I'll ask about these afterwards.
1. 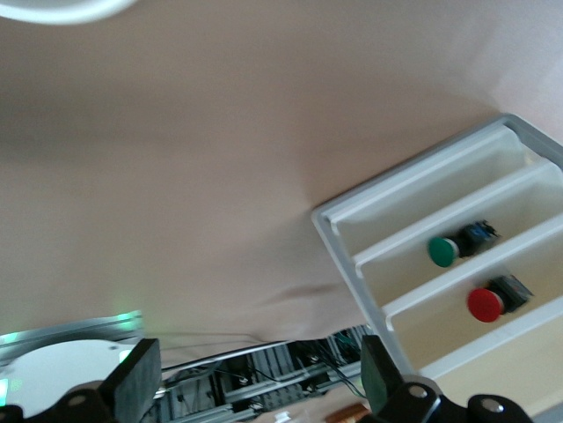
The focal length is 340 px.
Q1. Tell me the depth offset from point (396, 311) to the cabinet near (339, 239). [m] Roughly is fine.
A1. 0.09 meters

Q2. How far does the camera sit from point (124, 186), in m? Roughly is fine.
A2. 0.32 meters

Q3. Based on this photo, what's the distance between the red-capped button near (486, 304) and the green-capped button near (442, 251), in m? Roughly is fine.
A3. 0.07 meters

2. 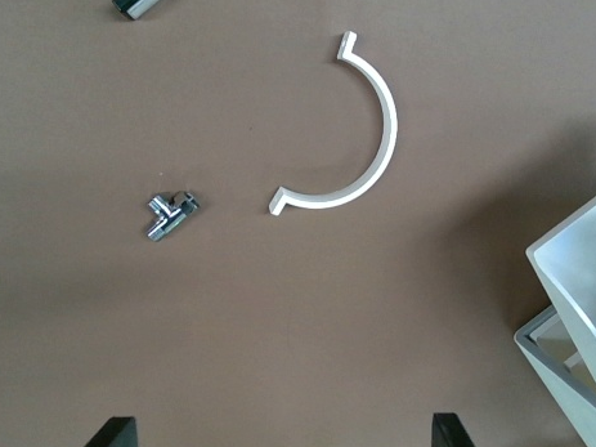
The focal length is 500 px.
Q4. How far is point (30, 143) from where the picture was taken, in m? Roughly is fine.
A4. 0.48 meters

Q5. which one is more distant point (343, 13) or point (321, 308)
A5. point (321, 308)

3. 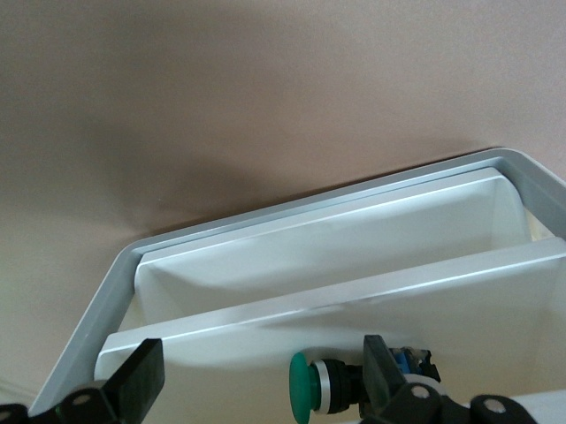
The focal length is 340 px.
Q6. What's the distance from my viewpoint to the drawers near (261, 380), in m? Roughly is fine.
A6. 0.21 meters

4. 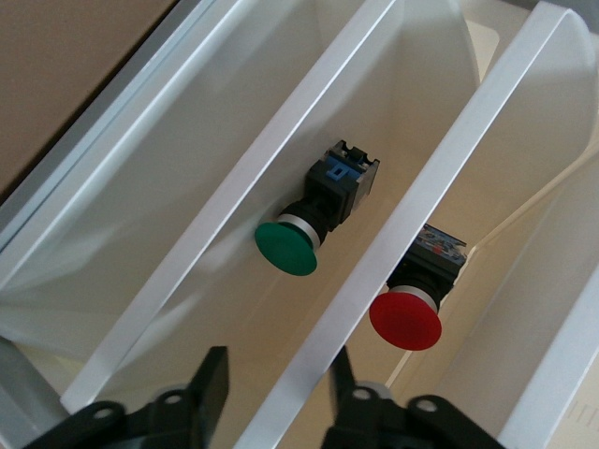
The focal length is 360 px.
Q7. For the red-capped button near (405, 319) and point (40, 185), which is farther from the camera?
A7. the red-capped button near (405, 319)

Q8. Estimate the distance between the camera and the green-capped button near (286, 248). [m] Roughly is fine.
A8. 0.19 meters

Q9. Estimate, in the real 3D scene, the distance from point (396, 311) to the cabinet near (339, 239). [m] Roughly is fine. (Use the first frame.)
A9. 0.12 meters

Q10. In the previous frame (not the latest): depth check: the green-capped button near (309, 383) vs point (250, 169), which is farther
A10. point (250, 169)

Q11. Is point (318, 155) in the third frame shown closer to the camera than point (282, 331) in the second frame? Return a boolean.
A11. true

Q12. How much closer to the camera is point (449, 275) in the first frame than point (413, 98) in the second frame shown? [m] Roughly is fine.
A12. 0.18 meters

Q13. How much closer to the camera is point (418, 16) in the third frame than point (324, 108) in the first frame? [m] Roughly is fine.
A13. 0.15 meters

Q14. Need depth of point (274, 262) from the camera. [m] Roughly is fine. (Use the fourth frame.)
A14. 0.20 meters

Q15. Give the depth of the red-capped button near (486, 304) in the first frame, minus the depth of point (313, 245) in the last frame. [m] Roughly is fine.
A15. 0.19 meters

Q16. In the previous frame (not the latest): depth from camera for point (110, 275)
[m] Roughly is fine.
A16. 0.24 meters

